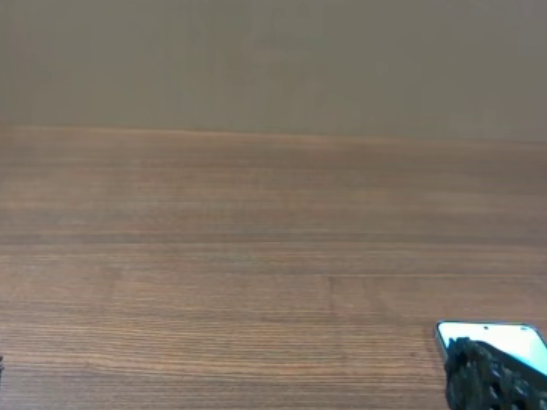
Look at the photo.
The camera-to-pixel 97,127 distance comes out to sixty-one centimetres.
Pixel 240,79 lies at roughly fifty-nine centimetres from the camera.
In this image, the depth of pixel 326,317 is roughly thirty-five centimetres.
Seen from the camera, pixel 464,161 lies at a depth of sixty centimetres.
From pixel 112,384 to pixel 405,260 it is twenty-five centimetres.
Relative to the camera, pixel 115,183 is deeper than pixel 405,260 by seven centimetres.
